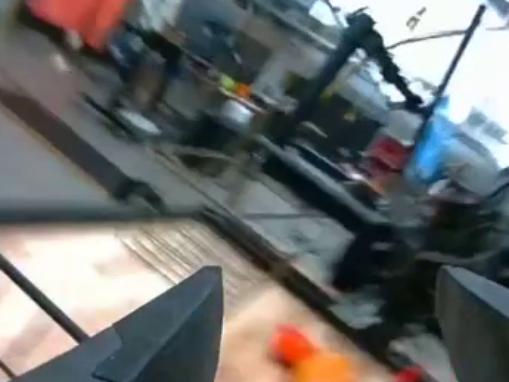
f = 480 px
- TCP to the orange-yellow tomato-like fruit @ (325, 373) along tool axis: 11.7 in.
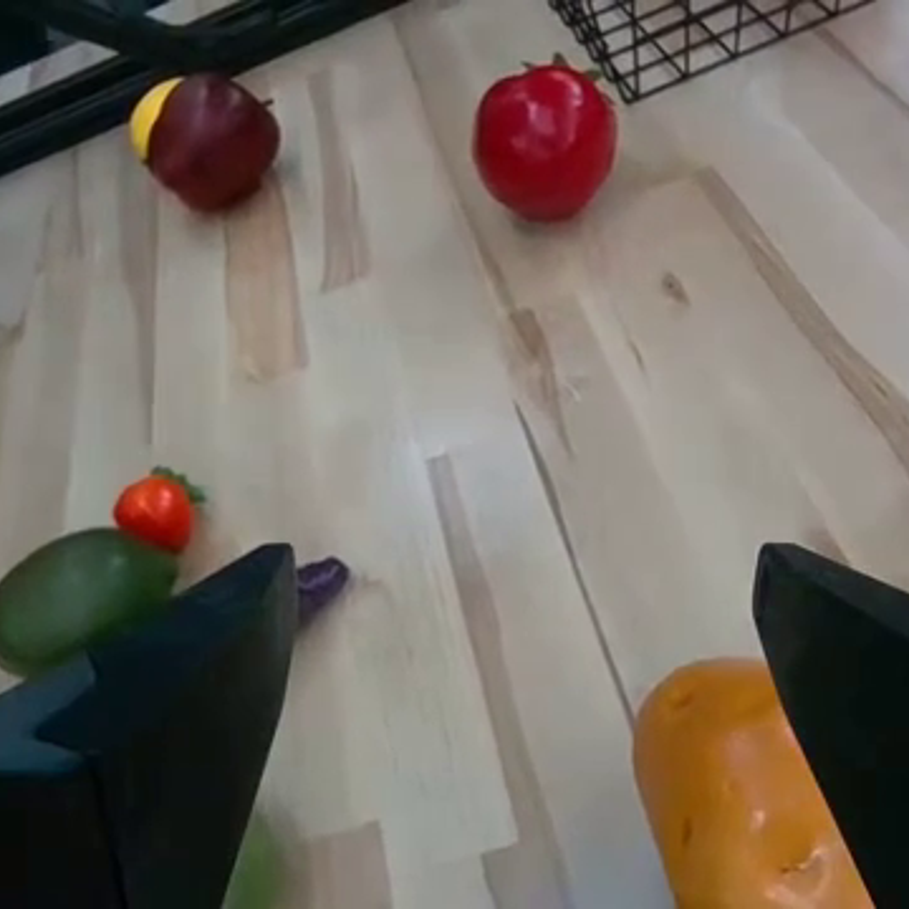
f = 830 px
- TCP to the orange vegetable @ (743, 829) along tool axis: 2.0 in.
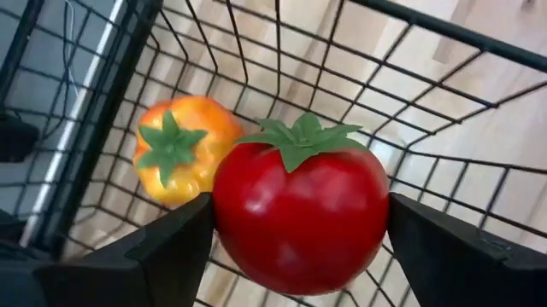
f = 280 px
- TCP to the orange-yellow pepper @ (189, 132) along tool axis: 2.8 in.
